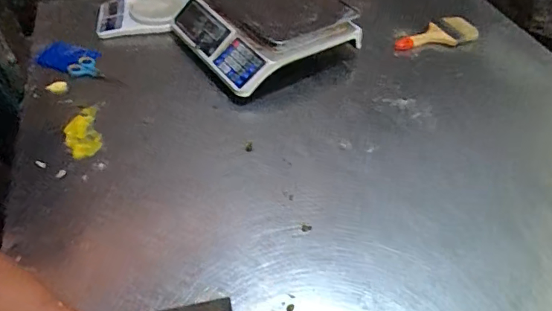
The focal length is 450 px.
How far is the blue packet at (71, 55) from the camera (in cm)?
101.9
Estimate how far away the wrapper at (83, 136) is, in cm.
85.6
